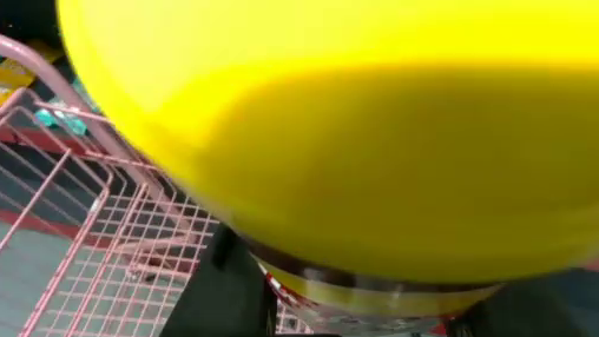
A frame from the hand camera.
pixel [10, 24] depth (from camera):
0.964 meters
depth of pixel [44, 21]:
0.931 meters
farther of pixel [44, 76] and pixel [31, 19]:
Pixel [31, 19]
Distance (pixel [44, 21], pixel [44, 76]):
0.533 meters
